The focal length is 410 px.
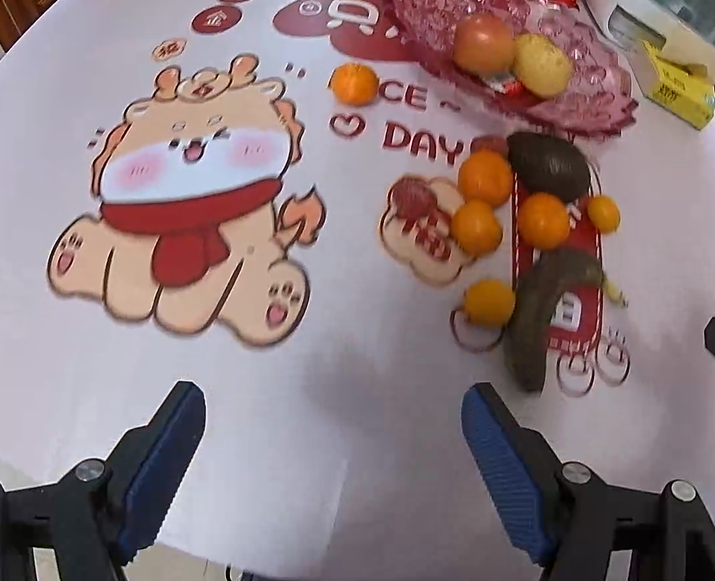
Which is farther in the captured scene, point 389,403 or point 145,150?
point 145,150

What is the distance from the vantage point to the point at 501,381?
27.3cm

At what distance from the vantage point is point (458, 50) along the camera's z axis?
33.2 centimetres

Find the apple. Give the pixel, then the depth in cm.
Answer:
(484, 43), 31.4 cm

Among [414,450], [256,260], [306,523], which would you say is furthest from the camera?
[256,260]

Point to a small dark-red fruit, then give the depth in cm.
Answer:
(488, 143), 30.9 cm

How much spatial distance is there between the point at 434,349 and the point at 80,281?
10.33 inches

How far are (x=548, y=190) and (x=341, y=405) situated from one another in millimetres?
229

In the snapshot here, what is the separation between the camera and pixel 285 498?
0.229 meters

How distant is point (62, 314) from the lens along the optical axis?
0.796 feet

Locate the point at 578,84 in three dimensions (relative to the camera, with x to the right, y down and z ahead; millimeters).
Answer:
(249, -224, 363)

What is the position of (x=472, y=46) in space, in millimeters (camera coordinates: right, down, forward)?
(111, -224, 319)

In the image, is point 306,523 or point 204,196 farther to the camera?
point 204,196

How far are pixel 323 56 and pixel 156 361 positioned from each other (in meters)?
0.316

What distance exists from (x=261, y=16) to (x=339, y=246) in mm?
297

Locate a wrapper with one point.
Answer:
[501,82]

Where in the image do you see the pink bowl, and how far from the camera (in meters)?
[584, 112], 0.338 meters

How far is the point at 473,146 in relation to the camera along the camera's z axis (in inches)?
12.59

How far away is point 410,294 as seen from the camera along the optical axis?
28.4 cm

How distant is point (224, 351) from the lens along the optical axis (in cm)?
25.4

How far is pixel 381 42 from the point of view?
0.373 metres
